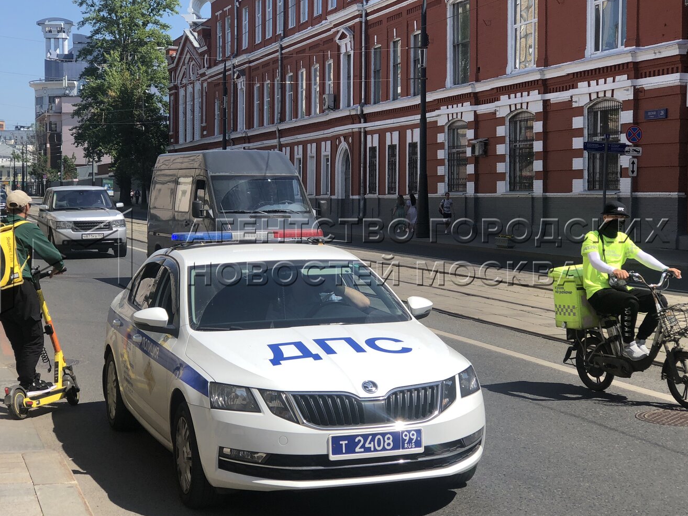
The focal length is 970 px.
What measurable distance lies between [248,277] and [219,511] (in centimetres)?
162

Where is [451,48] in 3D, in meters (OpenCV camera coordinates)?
(4.03, -7.83, 36.19)

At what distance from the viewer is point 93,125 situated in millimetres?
71683

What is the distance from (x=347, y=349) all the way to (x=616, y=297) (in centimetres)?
343

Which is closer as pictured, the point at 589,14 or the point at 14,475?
the point at 14,475

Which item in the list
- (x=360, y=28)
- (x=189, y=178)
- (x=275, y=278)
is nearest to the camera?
(x=275, y=278)

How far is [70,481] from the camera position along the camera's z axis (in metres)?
5.51

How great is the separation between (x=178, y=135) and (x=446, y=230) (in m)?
43.8

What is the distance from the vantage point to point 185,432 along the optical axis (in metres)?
5.35

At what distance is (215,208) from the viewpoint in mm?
15889

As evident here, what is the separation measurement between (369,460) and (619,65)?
78.5 feet

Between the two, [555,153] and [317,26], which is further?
[317,26]

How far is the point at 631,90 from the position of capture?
26.4 meters

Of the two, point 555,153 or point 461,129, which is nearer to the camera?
point 555,153

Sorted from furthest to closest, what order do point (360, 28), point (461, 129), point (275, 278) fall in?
point (360, 28)
point (461, 129)
point (275, 278)

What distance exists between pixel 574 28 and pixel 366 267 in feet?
79.9

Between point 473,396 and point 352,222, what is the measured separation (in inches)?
1520

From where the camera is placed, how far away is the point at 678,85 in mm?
24854

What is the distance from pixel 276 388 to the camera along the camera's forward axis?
4.94m

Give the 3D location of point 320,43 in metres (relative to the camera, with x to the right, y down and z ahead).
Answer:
(-1.19, -10.93, 49.24)

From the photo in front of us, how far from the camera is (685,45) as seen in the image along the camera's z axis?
24612 millimetres

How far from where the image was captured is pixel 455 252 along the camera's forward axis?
26.6m

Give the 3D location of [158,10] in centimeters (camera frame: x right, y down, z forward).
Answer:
(-1400, -1864, 7265)
